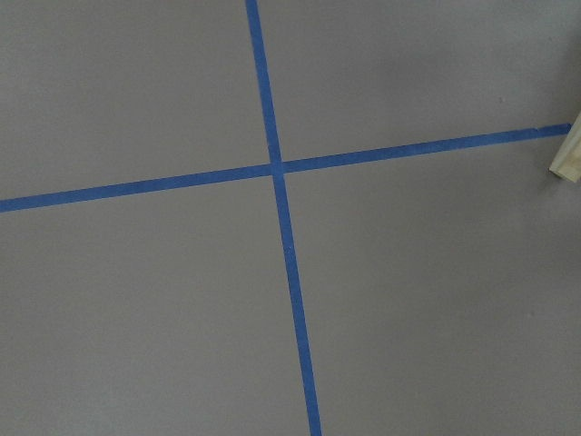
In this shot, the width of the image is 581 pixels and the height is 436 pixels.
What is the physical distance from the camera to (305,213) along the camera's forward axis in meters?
0.362

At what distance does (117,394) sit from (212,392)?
7.9 cm

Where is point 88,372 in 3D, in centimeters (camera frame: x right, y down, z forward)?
(-16.9, 12.7, 35.2)

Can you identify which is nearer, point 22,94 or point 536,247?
point 22,94

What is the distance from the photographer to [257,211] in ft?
1.179

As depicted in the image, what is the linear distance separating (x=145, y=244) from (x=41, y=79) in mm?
161

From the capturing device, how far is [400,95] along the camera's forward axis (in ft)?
1.200

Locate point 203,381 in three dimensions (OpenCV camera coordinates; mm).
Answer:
(-74, 137, 358)

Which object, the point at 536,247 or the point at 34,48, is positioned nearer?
the point at 34,48

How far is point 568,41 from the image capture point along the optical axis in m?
0.374

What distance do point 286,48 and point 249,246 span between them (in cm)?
17.1

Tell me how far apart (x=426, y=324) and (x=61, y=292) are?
1.021ft

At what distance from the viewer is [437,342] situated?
0.371 meters

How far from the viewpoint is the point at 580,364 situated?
37.8 cm

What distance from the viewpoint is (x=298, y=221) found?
362 millimetres

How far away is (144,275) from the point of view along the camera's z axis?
35.4 centimetres

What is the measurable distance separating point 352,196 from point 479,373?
193 millimetres

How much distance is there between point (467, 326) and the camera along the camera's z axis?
37.2 cm

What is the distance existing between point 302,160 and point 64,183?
200mm

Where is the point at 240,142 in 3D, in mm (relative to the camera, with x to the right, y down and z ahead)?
(-43, -66, 358)
